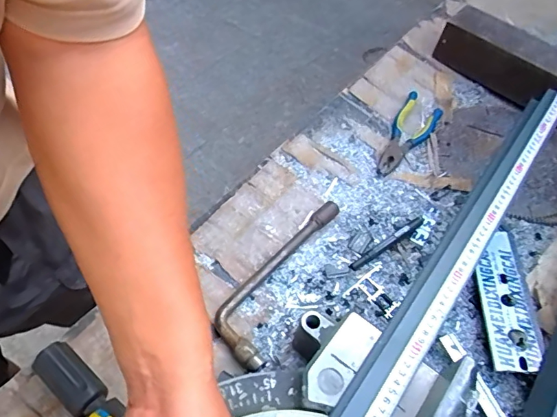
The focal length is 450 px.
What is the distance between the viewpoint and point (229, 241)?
605 mm

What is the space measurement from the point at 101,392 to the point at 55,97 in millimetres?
302

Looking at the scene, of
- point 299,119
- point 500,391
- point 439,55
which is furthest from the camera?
point 299,119

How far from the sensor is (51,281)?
1.917 feet

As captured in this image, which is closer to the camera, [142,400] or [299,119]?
[142,400]

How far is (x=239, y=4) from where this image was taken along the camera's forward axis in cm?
205.5

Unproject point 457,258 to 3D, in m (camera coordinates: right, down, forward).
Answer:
(0.202, 0.056, 0.509)

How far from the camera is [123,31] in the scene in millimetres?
280

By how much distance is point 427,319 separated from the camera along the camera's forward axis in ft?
1.49

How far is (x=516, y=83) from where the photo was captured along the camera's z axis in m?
0.80

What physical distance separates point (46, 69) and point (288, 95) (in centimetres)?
158.0

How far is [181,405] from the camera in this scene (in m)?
0.28

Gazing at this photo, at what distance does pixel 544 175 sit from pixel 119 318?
722 millimetres

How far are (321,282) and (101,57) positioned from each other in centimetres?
40.0

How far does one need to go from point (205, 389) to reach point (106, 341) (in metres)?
0.27

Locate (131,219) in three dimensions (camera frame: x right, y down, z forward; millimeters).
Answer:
(-95, 7, 286)

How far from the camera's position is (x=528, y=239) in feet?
2.22

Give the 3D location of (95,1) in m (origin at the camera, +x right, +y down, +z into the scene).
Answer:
(-0.106, -0.120, 0.255)

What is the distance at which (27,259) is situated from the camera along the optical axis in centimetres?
52.4

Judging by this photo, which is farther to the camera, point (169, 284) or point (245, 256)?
point (245, 256)

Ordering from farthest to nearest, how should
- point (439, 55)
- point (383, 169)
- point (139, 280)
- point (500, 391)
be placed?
point (439, 55)
point (383, 169)
point (500, 391)
point (139, 280)

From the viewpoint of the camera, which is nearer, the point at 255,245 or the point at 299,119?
the point at 255,245

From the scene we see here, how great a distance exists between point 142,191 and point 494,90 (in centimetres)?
74.9
